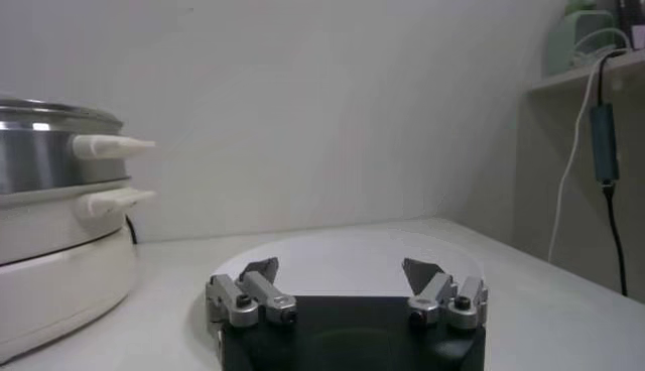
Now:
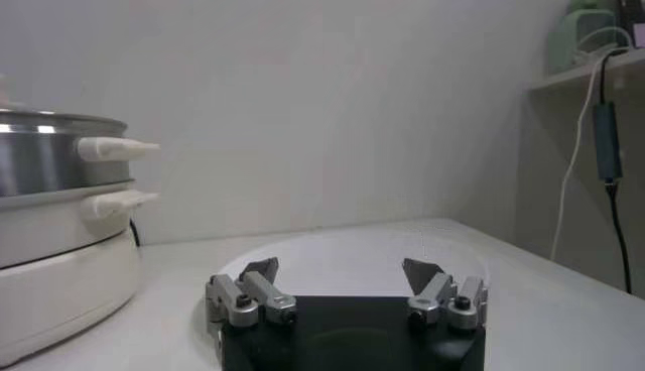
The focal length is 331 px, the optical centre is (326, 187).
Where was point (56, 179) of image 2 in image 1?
[51, 177]
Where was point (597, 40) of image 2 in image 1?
[595, 42]
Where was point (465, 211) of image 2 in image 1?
[462, 211]
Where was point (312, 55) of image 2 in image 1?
[311, 54]
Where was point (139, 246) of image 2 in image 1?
[136, 244]
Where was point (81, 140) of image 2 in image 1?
[76, 138]
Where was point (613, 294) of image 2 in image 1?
[610, 297]
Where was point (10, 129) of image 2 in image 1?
[5, 126]
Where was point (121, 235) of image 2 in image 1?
[117, 233]
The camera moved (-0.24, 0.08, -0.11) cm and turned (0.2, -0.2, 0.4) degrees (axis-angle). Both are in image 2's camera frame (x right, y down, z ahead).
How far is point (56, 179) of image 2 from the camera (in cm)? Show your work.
In image 1: (51, 177)
Lens distortion: small
Without the rotation = (51, 177) rotated by (-0.2, 0.2, -0.4) degrees = (53, 180)
Parallax in x = 53 − 56 = -3 px, too small to triangulate
Estimated depth ≈ 30.8 cm
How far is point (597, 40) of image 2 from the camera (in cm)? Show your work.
In image 1: (595, 42)
Lens distortion: small
Without the rotation = (595, 42) rotated by (-0.2, 0.2, -0.4) degrees = (595, 41)
Parallax in x = 595 − 597 = -2 px, too small to triangulate
Estimated depth ≈ 67.4 cm
